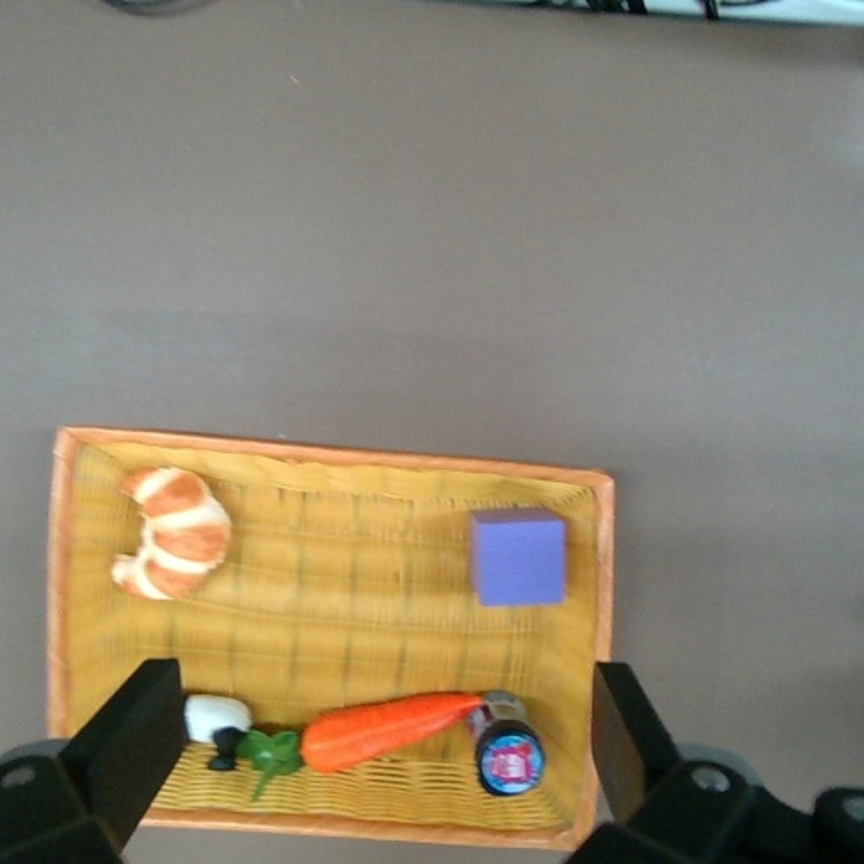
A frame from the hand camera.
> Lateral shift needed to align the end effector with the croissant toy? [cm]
left: 16.6 cm
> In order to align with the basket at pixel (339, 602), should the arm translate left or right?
left
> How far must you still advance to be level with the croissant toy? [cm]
~33.6 cm
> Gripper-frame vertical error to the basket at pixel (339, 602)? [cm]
down: 10.2 cm
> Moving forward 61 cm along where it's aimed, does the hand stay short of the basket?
no
